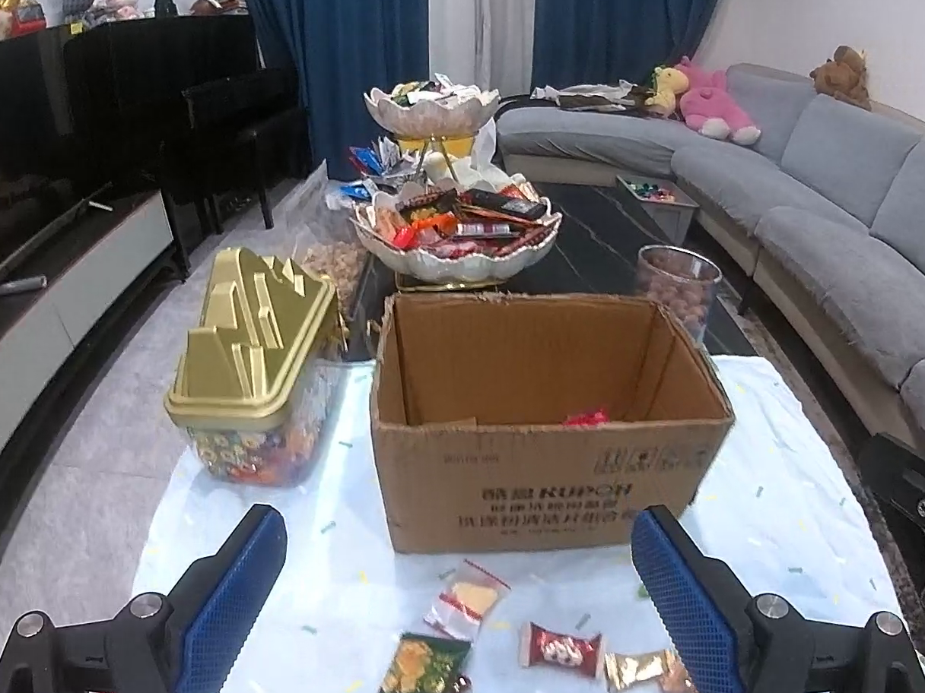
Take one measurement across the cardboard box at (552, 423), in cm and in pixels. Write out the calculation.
True size ≈ 20.4 cm
Opposite edges: (550, 295), (555, 549)
Size in pixels = sqrt((555 - 550)^2 + (549 - 295)^2) = 254 px
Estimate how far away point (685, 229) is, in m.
1.634
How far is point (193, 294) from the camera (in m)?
1.511
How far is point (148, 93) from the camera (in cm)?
130.3
